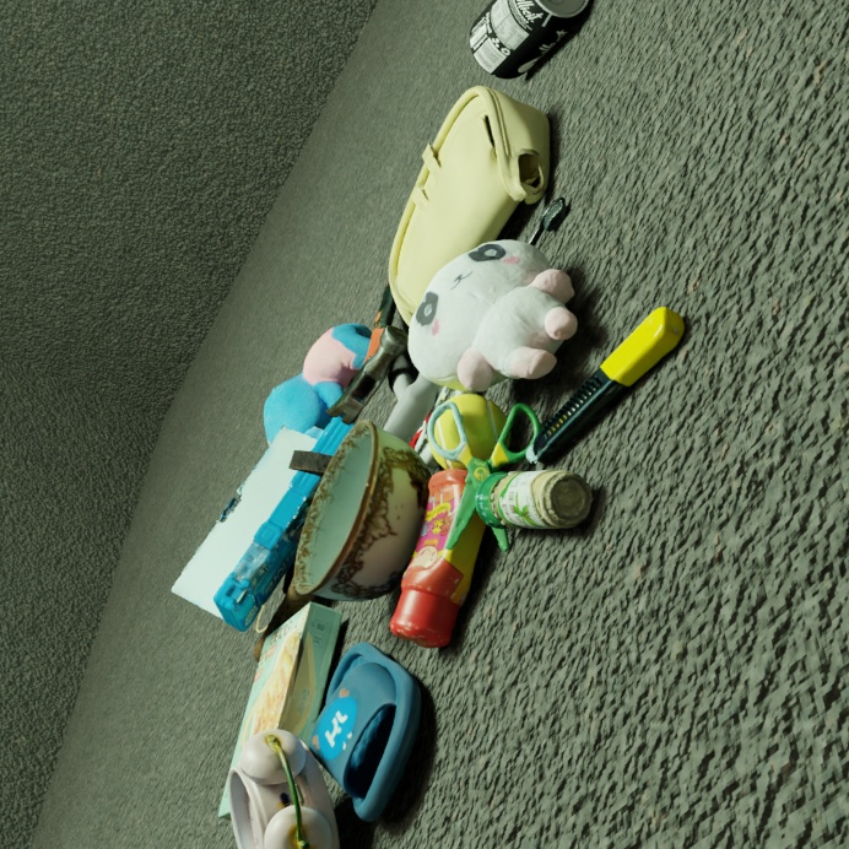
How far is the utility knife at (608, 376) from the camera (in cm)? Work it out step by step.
Edges: (531, 461), (679, 314)
True size parallel to the image plane ≈ 14.1 cm
Size in pixels = √((679 − 531)² + (461 − 314)²) = 209 px
Focal length ≈ 1130 px
Depth = focal length × true size / size in pixels = 1130 × 14.1 / 209 = 76.2 cm
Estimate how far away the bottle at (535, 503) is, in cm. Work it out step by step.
Edges: (476, 499), (593, 499)
True size parallel to the image plane ≈ 7.9 cm
Size in pixels = 593 − 476 = 117 px
Depth = focal length × true size / size in pixels = 1130 × 7.9 / 117 = 76.3 cm
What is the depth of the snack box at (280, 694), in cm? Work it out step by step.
Edges: (339, 612), (232, 766)
True size parallel to the image plane ≈ 18.4 cm
Size in pixels = √((339 − 232)² + (766 − 612)²) = 188 px
Depth = focal length × true size / size in pixels = 1130 × 18.4 / 188 = 110.6 cm
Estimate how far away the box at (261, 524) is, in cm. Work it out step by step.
Edges: (335, 418), (209, 613)
True size parallel to the image plane ≈ 25.7 cm
Size in pixels = √((335 − 209)² + (613 − 418)²) = 232 px
Depth = focal length × true size / size in pixels = 1130 × 25.7 / 232 = 125.2 cm
